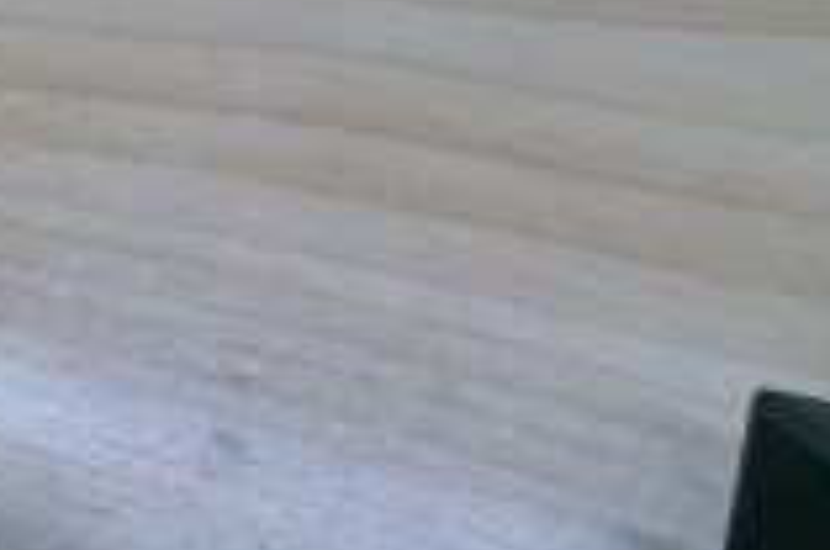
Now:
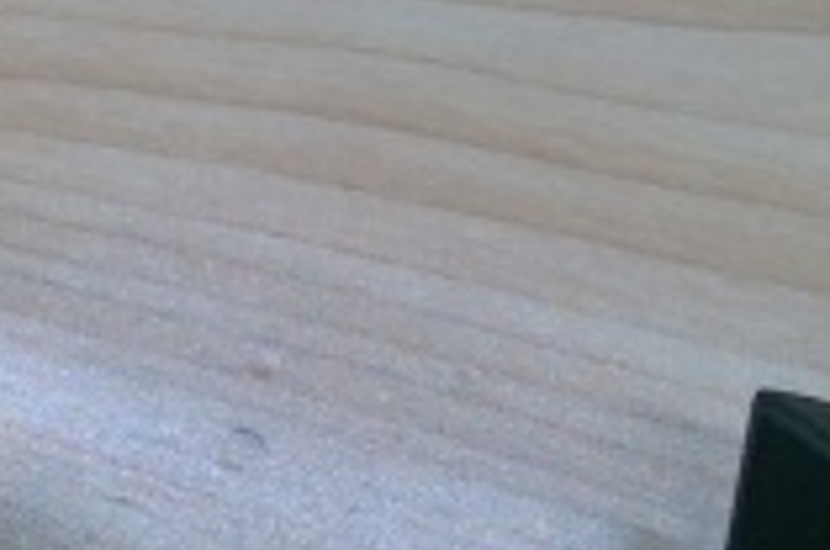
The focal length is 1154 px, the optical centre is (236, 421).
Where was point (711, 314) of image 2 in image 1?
[691, 317]
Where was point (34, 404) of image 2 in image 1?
[13, 414]
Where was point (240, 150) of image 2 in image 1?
[219, 157]
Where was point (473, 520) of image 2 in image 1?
[454, 527]
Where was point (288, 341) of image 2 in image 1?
[267, 348]
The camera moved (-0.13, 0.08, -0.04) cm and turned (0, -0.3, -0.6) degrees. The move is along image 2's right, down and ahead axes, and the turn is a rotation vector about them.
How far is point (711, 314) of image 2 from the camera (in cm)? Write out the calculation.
Match in image 1: (691, 317)
Lens distortion: small
With the camera's turn undone = (691, 317) rotated by (0, 0.3, 0.6) degrees = (699, 322)
Shift in x = 699 - 711 = -12 px
Pixels from centre = 699 - 236 = 463 px
Depth = (focal length * move right - pixels from centre * move ahead) / shift = (1154 * (-0.13) - 463 * (-0.04)) / (-12) = (-150.02 - (-18.52)) / (-12) = -131.5 / (-12) = 11.0 cm
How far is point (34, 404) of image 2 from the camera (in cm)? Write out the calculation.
Match in image 1: (13, 414)
Lens distortion: small
With the camera's turn undone = (13, 414) rotated by (0, 0.3, 0.6) degrees = (19, 412)
Shift in x = 19 - 34 = -15 px
Pixels from centre = 19 - 236 = -217 px
Depth = (focal length * move right - pixels from centre * move ahead) / shift = (1154 * (-0.13) - (-217) * (-0.04)) / (-15) = (-150.02 - 8.68) / (-15) = -158.7 / (-15) = 10.6 cm
